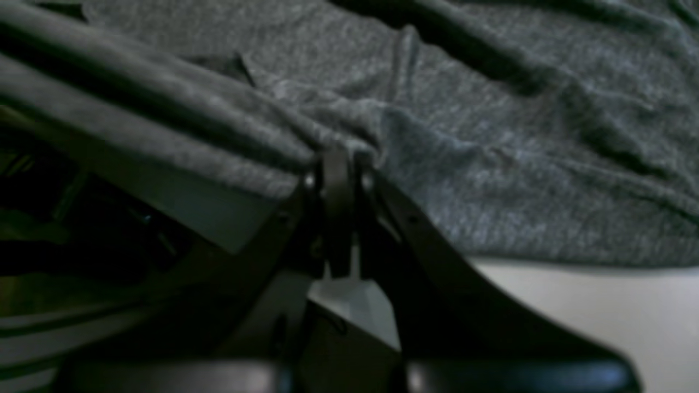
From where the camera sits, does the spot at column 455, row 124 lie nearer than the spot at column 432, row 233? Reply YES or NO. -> NO
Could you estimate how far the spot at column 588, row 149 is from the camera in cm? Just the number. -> 13.2
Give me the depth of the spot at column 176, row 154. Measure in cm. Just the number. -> 13.5
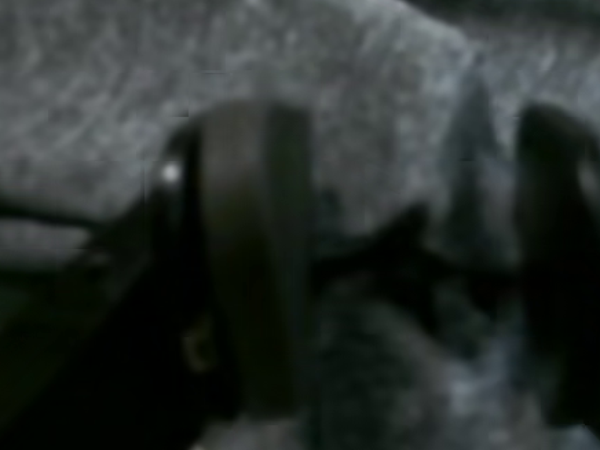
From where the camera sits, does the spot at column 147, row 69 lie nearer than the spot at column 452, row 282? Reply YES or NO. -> NO
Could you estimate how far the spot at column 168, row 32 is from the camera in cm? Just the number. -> 13.5
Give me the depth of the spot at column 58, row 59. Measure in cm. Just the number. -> 14.0
